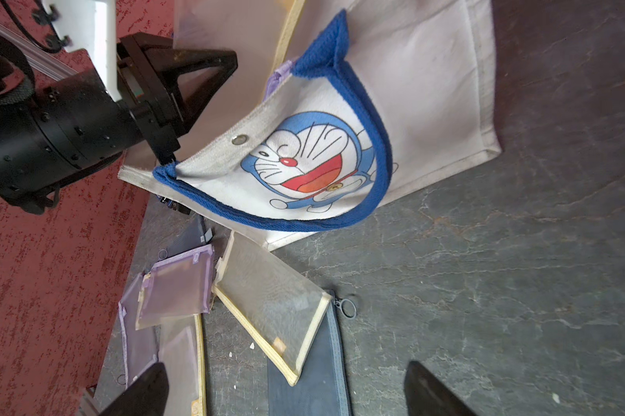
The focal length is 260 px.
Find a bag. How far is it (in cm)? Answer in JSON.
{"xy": [300, 144], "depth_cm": 22.7}
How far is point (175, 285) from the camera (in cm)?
53.3
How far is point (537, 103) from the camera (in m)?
0.26
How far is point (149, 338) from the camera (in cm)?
57.9
